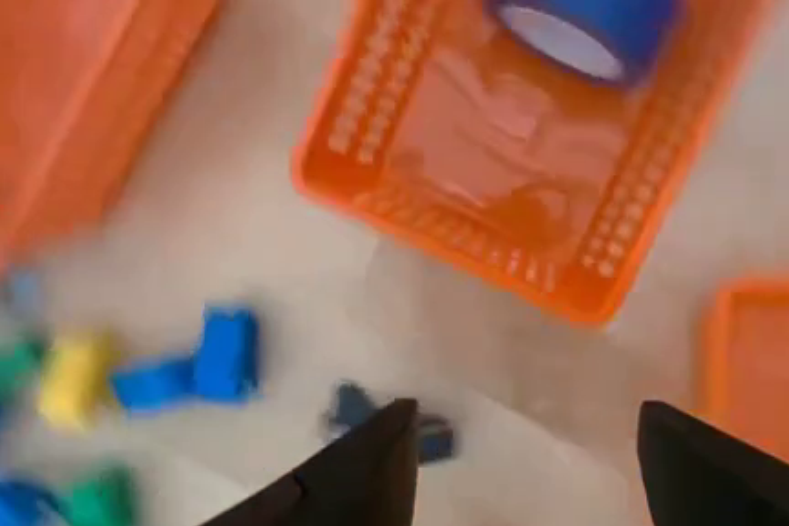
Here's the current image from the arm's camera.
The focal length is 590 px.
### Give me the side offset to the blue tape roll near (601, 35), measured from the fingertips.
Right: 2.6 cm

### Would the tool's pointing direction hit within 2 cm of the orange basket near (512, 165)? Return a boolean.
False

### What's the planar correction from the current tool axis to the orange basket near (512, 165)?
Right: 0.2 cm / up: 3.4 cm

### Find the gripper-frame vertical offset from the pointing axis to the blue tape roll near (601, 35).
Up: 7.6 cm

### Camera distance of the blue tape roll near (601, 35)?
17.8 cm

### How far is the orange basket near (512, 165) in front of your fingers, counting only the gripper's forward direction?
14.5 cm

